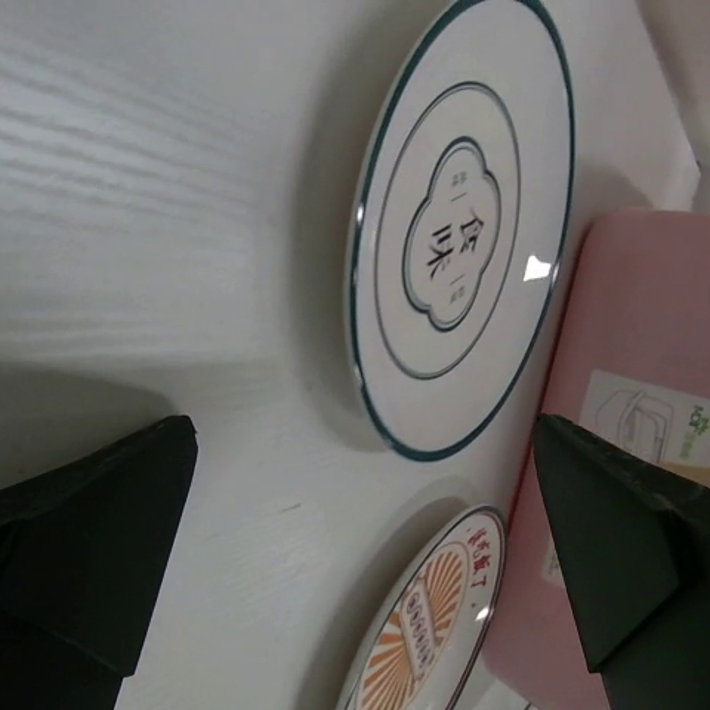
Please provide the x, y, z coordinates, in millimetres, of the label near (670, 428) in a frame centered at the closed fingertips of the gripper and aligned with the camera (x right, y down, z forward).
(179, 23, 196)

